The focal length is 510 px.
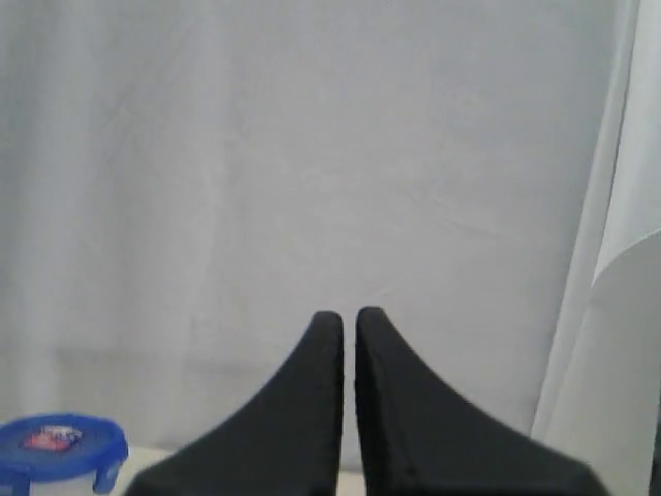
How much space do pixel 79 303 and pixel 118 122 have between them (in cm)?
26.0

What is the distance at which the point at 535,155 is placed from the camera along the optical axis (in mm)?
689

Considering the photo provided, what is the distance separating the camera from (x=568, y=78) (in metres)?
0.678

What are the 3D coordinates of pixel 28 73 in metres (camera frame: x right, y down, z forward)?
(-0.411, -0.210, 0.702)

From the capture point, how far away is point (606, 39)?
26.48 inches

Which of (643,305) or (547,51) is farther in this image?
(547,51)

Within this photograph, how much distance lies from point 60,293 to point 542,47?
0.739 meters

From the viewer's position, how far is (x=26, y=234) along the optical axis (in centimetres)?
71.4

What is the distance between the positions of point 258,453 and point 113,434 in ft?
1.068

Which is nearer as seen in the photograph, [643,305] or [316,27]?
[643,305]

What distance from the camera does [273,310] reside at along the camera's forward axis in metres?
0.728

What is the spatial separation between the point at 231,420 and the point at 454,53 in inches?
27.36

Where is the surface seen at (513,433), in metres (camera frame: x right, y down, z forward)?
(0.024, 0.026, 0.066)

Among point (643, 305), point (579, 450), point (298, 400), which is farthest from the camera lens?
point (579, 450)

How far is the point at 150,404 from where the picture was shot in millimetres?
733

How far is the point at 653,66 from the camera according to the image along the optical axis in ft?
1.861

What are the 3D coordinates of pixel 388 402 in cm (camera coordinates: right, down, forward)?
(0.9, 2.6, 7.5)

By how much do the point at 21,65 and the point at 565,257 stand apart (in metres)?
0.786

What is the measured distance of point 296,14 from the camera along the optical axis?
700 millimetres

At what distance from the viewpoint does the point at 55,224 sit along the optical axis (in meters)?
0.715

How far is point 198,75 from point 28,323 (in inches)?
16.63

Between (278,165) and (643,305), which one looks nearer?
(643,305)

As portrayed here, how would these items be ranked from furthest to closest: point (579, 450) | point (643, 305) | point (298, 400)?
point (579, 450) → point (643, 305) → point (298, 400)
